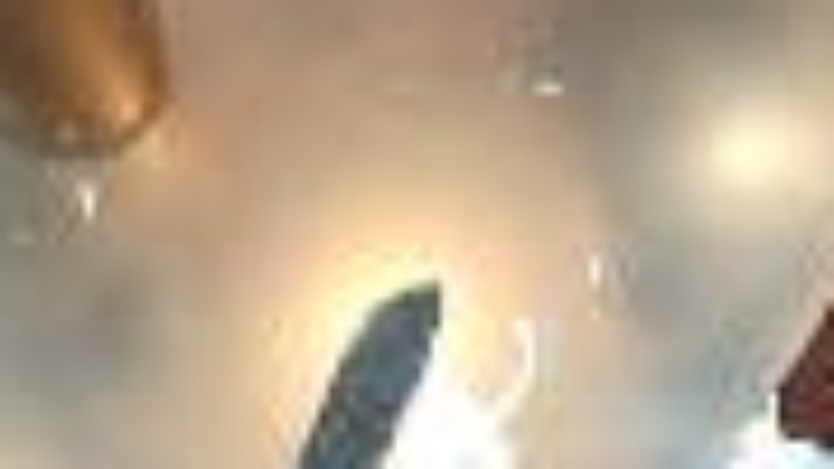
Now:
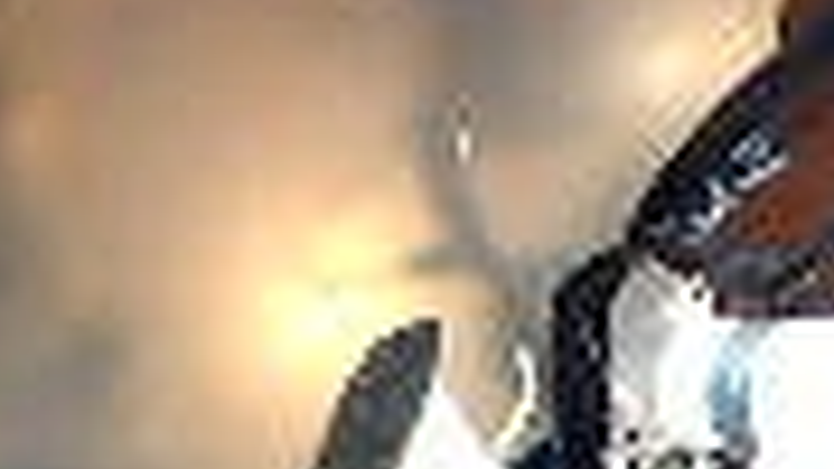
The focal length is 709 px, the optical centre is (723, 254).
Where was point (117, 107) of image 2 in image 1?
[289, 190]
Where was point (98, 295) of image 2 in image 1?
[250, 355]
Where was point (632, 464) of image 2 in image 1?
out of view
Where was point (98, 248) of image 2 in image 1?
[256, 313]
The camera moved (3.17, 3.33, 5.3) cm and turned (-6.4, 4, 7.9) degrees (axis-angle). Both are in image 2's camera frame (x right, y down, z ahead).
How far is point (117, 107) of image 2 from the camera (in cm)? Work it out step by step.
Same point in image 1: (289, 190)
Lens distortion: too large to triangulate
Depth by eye ~ 27.6 cm
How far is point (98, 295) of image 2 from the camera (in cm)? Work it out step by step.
Same point in image 1: (250, 355)
Lens distortion: too large to triangulate
Depth by eye ~ 27.0 cm
